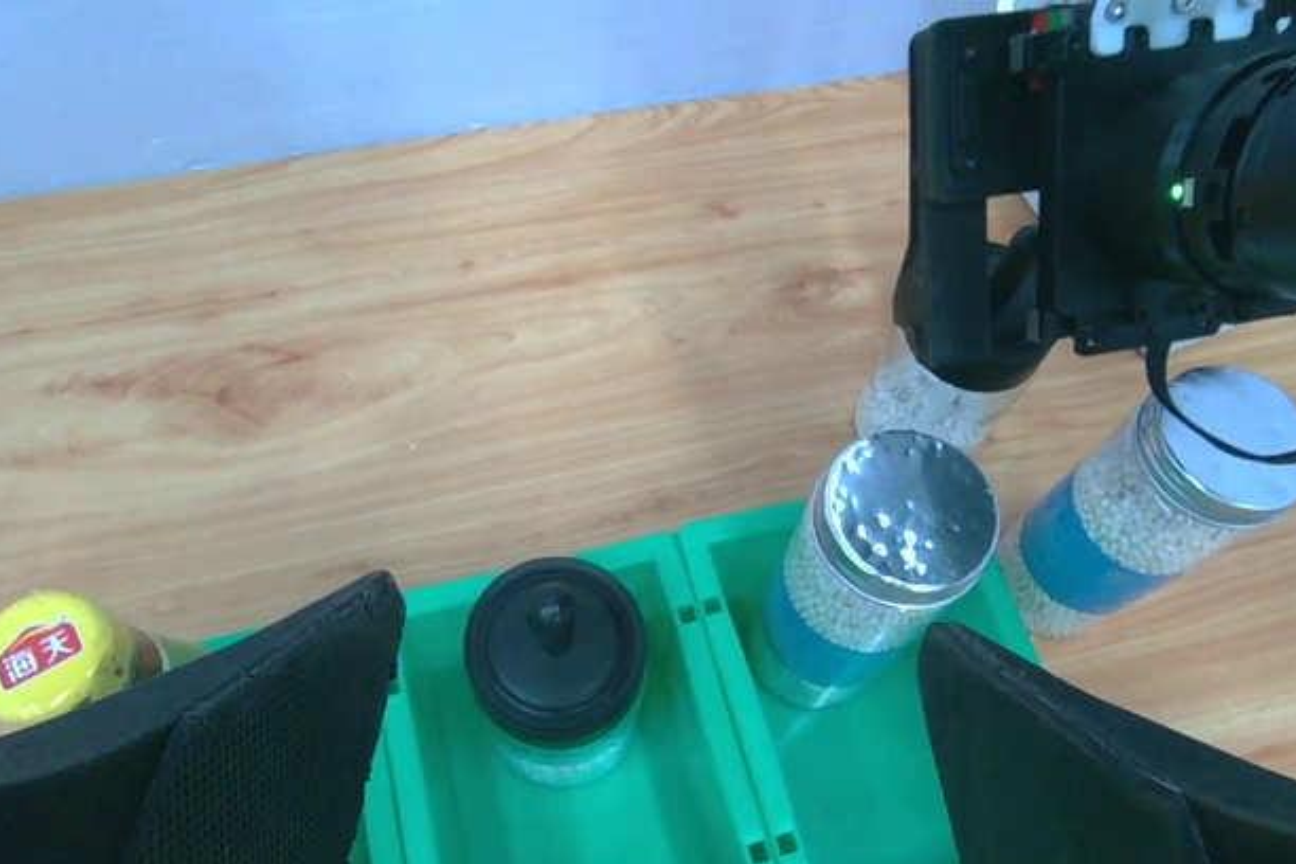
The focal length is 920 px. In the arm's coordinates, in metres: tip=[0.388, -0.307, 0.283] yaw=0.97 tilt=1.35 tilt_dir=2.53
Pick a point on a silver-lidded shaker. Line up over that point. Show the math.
Silver-lidded shaker: at (890, 553)
Spot straight below the gripper: (622, 846)
Gap right in the picture ≈ 0.077 m
Gap up in the picture ≈ 0.067 m
Picture right, in the arm's axes = (cos(yaw), sin(yaw)) = (cos(0.97), sin(0.97)) = (0.565, 0.825)
Picture up, in the arm's axes = (-sin(yaw), cos(yaw)) = (-0.825, 0.565)
Move = gap right · picture right + gap up · picture up = 0.077 · (0.565, 0.825) + 0.067 · (-0.825, 0.565) = (-0.012, 0.101) m
Target = tip + move = (0.388, -0.307) + (-0.012, 0.101) = (0.376, -0.206) m
Length of the move = √((-0.012)² + 0.101²) = 0.102 m
Already lined up (within 0.02 m)? 0.102 ≥ 0.02, so no
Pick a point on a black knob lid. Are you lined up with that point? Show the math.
Black knob lid: at (553, 655)
Spot straight below the gripper: (622, 846)
Gap right in the picture ≈ -0.026 m
Gap up in the picture ≈ 0.043 m
Picture right, in the arm's axes = (cos(yaw), sin(yaw)) = (cos(0.97), sin(0.97)) = (0.565, 0.825)
Picture up, in the arm's axes = (-sin(yaw), cos(yaw)) = (-0.825, 0.565)
Move = gap right · picture right + gap up · picture up = -0.026 · (0.565, 0.825) + 0.043 · (-0.825, 0.565) = (-0.050, 0.003) m
Target = tip + move = (0.388, -0.307) + (-0.050, 0.003) = (0.338, -0.304) m
Length of the move = √((-0.050)² + 0.003²) = 0.050 m
Lined up (within 0.02 m)? 0.050 ≥ 0.02, so no
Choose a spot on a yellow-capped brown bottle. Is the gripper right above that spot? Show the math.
Yellow-capped brown bottle: at (54, 659)
Spot straight below the gripper: (622, 846)
Gap right in the picture ≈ -0.137 m
Gap up in the picture ≈ 0.013 m
Picture right, in the arm's axes = (cos(yaw), sin(yaw)) = (cos(0.97), sin(0.97)) = (0.565, 0.825)
Picture up, in the arm's axes = (-sin(yaw), cos(yaw)) = (-0.825, 0.565)
Move = gap right · picture right + gap up · picture up = -0.137 · (0.565, 0.825) + 0.013 · (-0.825, 0.565) = (-0.088, -0.106) m
Target = tip + move = (0.388, -0.307) + (-0.088, -0.106) = (0.300, -0.413) m
Length of the move = √((-0.088)² + (-0.106)²) = 0.138 m
Lined up (within 0.02 m)? 0.138 ≥ 0.02, so no
